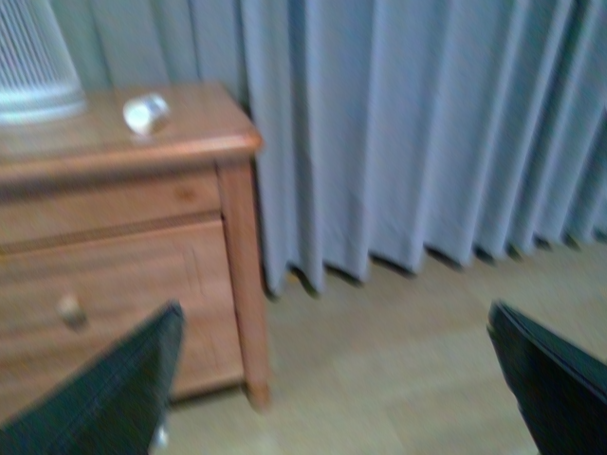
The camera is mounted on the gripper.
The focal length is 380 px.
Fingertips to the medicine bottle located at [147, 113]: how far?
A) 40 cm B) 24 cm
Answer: A
